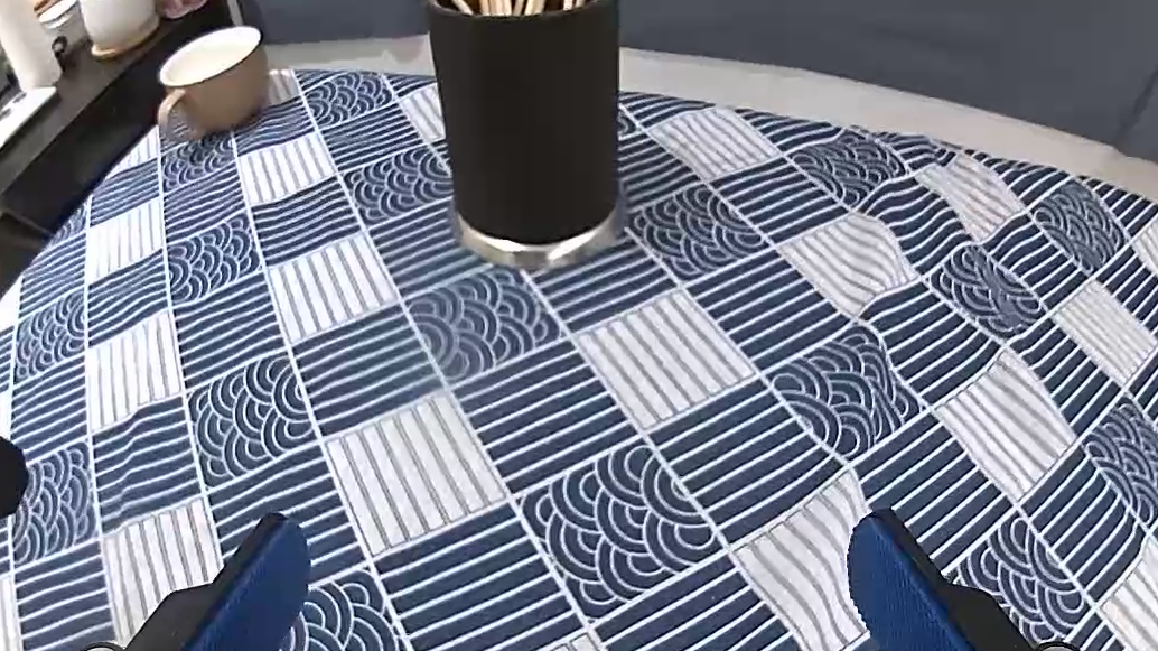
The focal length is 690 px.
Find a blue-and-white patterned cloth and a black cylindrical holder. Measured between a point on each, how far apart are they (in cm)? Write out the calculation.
Blue-and-white patterned cloth: at (684, 425), depth ~ 35.2 cm
Black cylindrical holder: at (528, 120), depth ~ 35.4 cm
Gap in the image plane ~ 17.9 cm
Depth gap = 35.4 - 35.2 = 0.2 cm
Straight-line distance = sqrt(gap in the image plane**2 + depth gap**2) = sqrt(17.9**2 + 0.2**2) = 17.9 cm
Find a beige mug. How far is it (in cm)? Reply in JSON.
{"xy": [220, 75], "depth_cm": 50.2}
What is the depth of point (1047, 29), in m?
0.443
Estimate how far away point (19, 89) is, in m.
0.546
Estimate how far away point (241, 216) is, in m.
0.473
